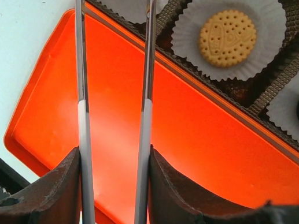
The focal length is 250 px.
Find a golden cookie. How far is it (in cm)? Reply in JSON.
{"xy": [227, 37], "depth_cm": 21.9}
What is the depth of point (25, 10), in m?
0.29
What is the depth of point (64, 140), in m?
0.32
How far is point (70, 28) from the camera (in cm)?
27.5
